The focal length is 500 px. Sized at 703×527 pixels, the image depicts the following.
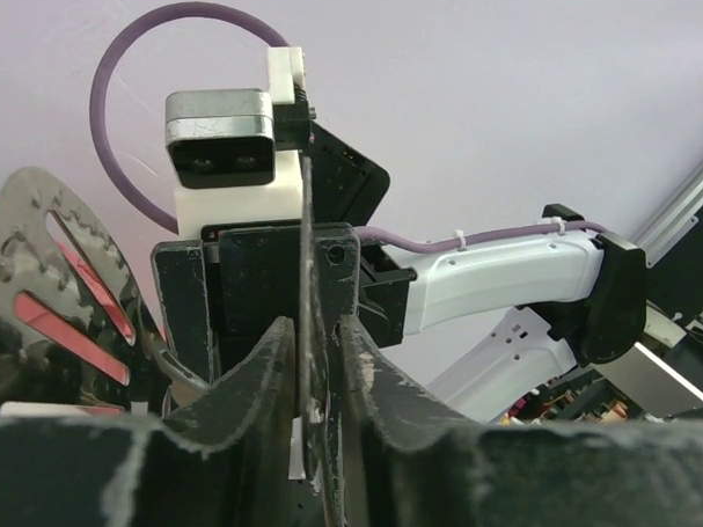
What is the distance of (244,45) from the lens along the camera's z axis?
65.6 cm

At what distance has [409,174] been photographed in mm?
731

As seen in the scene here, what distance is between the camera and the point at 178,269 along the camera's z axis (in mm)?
200

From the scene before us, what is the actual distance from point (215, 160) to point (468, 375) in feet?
1.20

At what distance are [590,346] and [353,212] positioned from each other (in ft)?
0.88

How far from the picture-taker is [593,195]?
0.77 m

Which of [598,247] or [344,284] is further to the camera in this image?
[598,247]

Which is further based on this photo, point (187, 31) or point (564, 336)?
point (187, 31)

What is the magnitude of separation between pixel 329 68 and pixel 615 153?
0.44 meters

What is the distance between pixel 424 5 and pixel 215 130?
58.3 cm

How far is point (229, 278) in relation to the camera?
21.7 centimetres

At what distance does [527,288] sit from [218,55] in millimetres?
502

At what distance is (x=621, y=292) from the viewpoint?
42.8 centimetres

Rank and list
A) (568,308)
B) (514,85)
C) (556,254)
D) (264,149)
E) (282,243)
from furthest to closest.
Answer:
(514,85) > (568,308) > (556,254) > (282,243) > (264,149)

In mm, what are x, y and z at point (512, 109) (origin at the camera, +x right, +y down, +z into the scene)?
(226, -218, 720)

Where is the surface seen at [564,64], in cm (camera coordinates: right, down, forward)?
(29.6, -27.8, 71.1)

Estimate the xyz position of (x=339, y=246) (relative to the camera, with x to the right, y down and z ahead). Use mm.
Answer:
(-5, -7, 213)

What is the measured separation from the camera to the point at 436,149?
0.72 metres

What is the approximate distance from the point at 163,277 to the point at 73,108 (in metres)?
0.59

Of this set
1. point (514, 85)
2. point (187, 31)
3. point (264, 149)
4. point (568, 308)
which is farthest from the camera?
point (514, 85)

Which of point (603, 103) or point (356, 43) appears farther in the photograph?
point (603, 103)

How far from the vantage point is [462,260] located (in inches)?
14.97

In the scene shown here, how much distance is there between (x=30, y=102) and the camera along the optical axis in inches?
25.43
